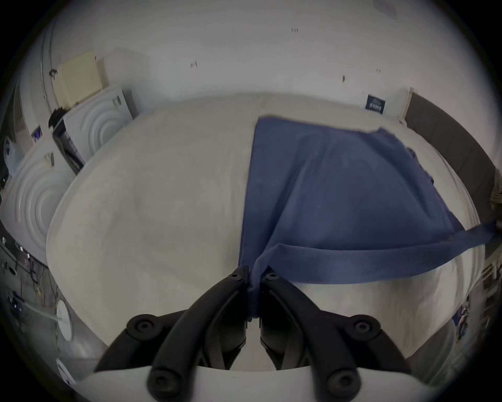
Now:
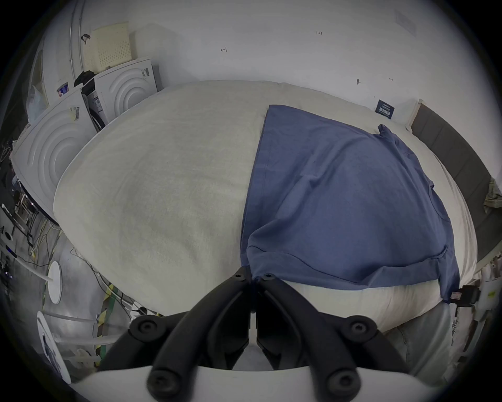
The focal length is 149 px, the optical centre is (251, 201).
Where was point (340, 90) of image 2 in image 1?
[326, 90]
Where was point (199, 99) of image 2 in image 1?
[166, 131]
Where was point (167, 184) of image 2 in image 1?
[135, 278]
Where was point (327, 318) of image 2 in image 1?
on the gripper
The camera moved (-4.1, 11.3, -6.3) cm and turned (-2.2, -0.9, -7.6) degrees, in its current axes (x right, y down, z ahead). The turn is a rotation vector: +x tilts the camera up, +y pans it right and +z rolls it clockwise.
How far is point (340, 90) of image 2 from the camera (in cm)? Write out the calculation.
In image 1: (326, 90)
Lens distortion: too large to triangulate
Estimated depth ~ 74.8 cm
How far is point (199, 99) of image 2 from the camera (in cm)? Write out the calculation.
In image 1: (166, 131)
Lens distortion: too large to triangulate
Estimated depth ~ 48.7 cm
